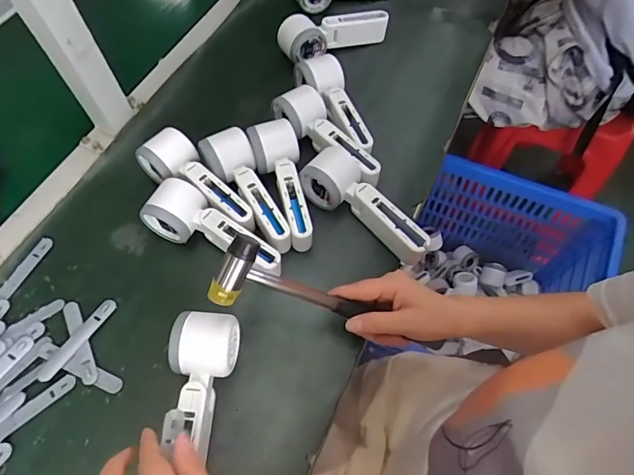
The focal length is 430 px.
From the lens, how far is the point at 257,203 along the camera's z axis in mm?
474

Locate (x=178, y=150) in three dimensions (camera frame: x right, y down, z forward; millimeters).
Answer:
(-165, -103, 505)

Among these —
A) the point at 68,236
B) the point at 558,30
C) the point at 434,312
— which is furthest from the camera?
the point at 558,30

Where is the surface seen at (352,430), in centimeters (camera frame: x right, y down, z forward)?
(4.6, 25.4, 56.0)

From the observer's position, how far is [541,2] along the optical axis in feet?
3.384

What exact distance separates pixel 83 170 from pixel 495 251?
104.0 cm

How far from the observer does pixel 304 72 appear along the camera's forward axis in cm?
55.5

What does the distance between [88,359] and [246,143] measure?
0.940 feet

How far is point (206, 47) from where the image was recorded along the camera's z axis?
2.178 feet

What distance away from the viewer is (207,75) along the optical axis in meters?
0.628

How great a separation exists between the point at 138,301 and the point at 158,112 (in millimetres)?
264

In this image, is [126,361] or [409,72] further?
[409,72]

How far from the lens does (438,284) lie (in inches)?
45.03

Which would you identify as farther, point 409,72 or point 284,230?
point 409,72

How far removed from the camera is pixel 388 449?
0.514 m

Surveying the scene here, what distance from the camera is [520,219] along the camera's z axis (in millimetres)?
1066

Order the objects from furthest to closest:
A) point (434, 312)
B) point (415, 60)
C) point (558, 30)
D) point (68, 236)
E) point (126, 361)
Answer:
point (558, 30), point (415, 60), point (68, 236), point (126, 361), point (434, 312)

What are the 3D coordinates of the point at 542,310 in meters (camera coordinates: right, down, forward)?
(0.226, 0.073, 0.427)

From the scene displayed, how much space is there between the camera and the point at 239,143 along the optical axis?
505mm

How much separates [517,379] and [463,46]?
60.7 cm

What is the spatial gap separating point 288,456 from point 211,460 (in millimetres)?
69

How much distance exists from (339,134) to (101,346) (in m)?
0.356
